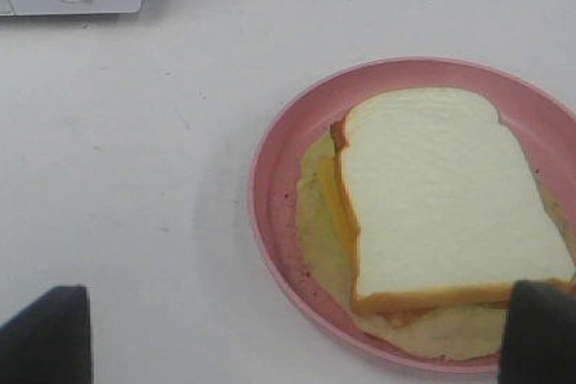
- gripper approach offset of the sandwich seen at column 444, row 200: 0.225 metres
- L/R offset from the jaws to the pink plate seen at column 276, row 194: left 0.006 metres
- the pink plate seen at column 276, row 194 forward separation from the fingertips along the gripper's pointing direction: 0.282 metres
- the sandwich seen at column 444, row 200 left/right of gripper: right
